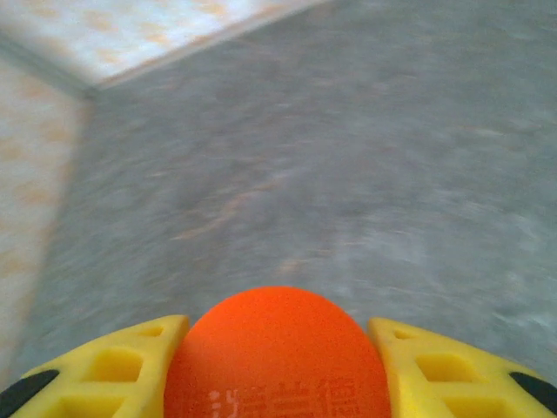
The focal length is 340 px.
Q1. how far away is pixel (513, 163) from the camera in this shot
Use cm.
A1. Maybe 26.8 cm.

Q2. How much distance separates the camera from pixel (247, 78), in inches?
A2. Looks like 18.5 in.

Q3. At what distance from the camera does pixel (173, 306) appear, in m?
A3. I'd say 0.421 m.

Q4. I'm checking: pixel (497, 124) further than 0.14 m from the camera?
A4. yes

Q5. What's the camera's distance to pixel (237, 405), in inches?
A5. It's about 2.6 in away.

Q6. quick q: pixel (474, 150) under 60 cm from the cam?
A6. yes

